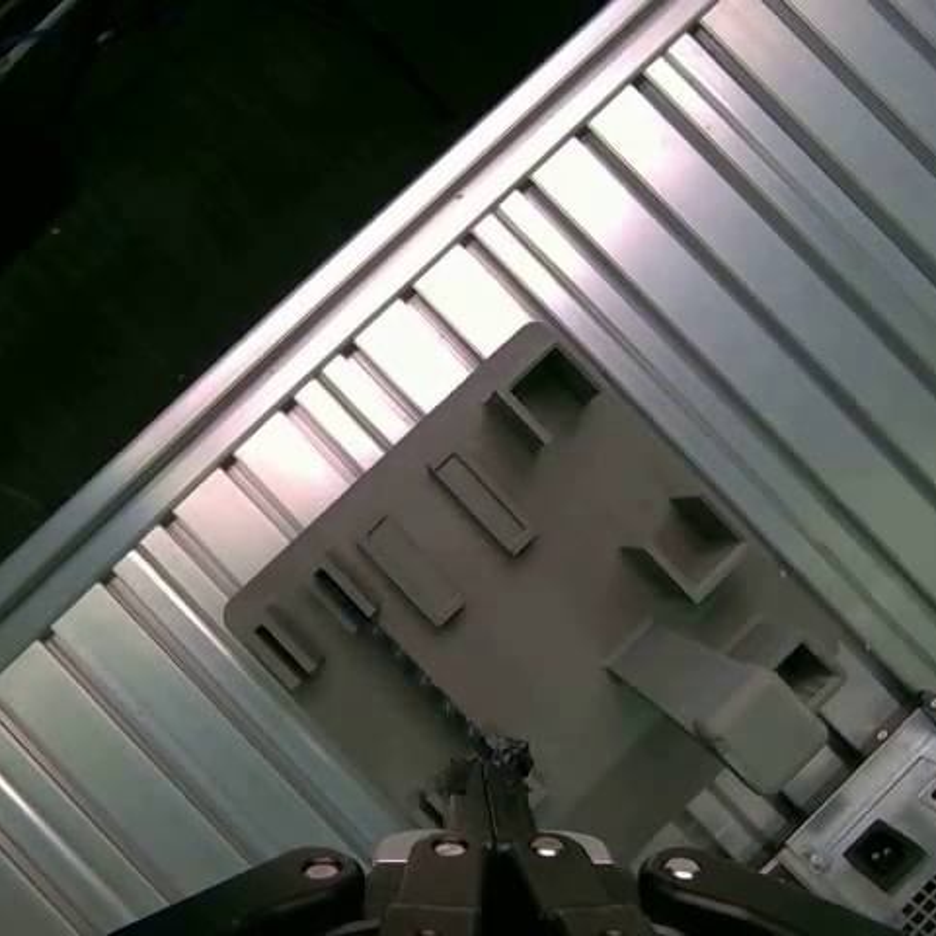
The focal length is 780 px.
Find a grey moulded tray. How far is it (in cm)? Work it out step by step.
Pixel: (459, 605)
Endpoints: (380, 462), (689, 793)
Span in pixels = √((689 − 380)² + (793 − 462)²) = 453 px
True span ≈ 21.4 cm
Distance from the camera = focal length × true span / span in pixels = 780 × 21.4 / 453 = 36.8 cm
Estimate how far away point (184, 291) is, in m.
1.196
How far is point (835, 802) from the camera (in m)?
0.361
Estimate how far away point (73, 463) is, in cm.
117.8
